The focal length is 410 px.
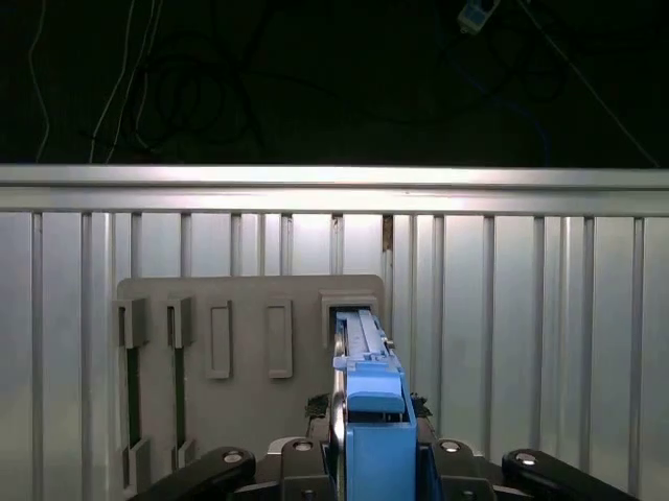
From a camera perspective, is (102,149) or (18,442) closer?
(18,442)

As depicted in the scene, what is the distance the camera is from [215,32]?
3.757 feet

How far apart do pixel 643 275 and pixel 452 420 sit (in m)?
0.19

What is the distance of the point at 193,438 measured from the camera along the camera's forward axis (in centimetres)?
31.5

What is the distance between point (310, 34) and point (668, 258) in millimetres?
1064

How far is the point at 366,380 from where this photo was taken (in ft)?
0.43

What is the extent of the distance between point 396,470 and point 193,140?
3.905 feet

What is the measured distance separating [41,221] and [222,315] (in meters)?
0.17

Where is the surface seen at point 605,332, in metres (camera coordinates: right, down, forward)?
(0.216, 0.061, 0.325)

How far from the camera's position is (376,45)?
1.13 meters

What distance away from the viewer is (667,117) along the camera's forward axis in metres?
1.14

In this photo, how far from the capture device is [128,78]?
1.17 metres

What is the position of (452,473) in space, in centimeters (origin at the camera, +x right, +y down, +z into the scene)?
(2.8, 5.2, 9.7)

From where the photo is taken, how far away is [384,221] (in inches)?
12.90

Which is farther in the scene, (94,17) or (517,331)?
(94,17)

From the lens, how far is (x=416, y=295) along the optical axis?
1.068 ft

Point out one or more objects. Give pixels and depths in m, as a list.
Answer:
- disk (339, 420): 0.131 m
- grey rack (251, 312): 0.315 m
